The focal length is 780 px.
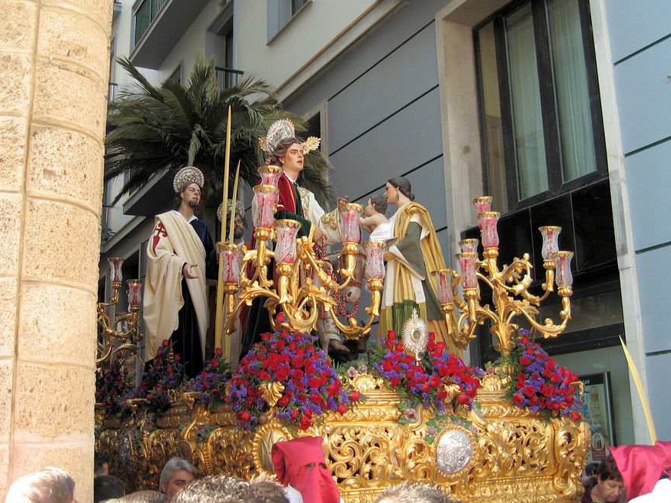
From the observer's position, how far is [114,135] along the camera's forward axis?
37.3 ft

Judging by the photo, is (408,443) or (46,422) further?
(408,443)

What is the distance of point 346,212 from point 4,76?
7.75 feet

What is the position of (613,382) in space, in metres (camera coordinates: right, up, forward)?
(2.62, -1.23, 7.38)

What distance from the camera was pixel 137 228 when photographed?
18.3 meters

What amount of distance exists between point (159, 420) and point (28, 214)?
9.82 feet

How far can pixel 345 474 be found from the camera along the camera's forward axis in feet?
15.6

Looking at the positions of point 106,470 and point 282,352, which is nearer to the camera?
point 282,352

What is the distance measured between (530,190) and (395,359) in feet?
14.1

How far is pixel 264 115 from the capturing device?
11573 mm

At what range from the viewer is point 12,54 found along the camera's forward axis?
369 cm

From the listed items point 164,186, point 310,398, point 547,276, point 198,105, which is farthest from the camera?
point 164,186

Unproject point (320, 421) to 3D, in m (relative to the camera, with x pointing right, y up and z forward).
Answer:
(-0.10, -1.06, 4.85)

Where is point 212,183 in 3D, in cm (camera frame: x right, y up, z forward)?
(-180, 100, 1148)

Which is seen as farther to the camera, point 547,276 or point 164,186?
point 164,186

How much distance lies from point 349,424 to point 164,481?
127 cm

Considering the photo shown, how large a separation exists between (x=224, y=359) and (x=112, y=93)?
1729 cm

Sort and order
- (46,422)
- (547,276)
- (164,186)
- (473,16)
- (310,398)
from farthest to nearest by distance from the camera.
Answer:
(164,186)
(473,16)
(547,276)
(310,398)
(46,422)

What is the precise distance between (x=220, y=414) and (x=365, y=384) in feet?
3.47

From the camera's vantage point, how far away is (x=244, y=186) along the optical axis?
13.8 metres

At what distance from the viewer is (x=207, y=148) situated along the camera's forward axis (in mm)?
11188

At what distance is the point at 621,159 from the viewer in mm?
7204

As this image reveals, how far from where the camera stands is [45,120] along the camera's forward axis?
369 cm
